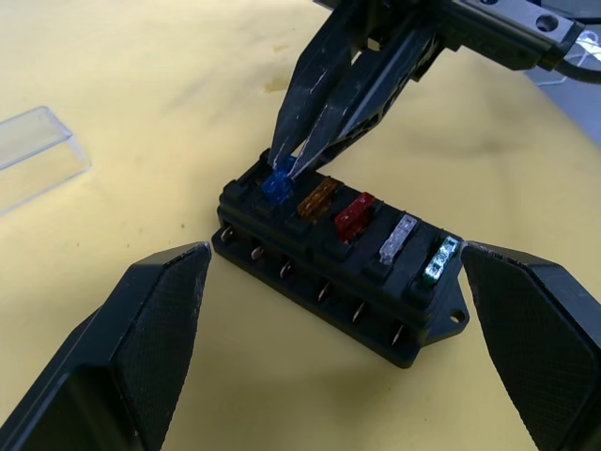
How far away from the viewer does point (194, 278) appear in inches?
3.54

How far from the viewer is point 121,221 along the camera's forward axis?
0.172 meters

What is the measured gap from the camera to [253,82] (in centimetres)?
24.2

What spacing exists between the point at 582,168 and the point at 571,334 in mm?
182

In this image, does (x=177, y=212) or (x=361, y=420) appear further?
(x=177, y=212)

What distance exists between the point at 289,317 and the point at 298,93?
85 mm

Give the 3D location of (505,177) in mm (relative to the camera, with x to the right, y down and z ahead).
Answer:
(108, -24, 193)

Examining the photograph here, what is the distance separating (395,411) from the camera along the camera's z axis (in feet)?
0.406

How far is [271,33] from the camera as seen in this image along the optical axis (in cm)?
28.5

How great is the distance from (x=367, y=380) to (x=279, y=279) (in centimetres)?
4.9

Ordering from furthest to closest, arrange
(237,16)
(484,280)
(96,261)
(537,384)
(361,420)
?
(237,16) → (96,261) → (361,420) → (484,280) → (537,384)

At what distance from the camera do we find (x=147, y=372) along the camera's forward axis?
6.5cm

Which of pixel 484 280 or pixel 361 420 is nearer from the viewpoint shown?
pixel 484 280

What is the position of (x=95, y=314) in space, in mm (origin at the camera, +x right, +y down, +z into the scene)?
(-38, 17, 68)

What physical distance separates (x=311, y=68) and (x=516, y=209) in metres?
0.122

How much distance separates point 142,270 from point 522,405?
3.19 inches

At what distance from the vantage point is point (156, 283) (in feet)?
0.231

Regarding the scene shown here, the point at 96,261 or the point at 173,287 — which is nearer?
the point at 173,287

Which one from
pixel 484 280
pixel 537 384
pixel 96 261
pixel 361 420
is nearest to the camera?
pixel 537 384

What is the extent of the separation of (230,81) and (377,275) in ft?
0.582

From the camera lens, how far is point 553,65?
0.122m

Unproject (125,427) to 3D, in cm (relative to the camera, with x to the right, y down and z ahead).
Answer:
(-2.9, 3.4, 6.1)

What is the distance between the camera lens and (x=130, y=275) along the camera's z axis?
72mm
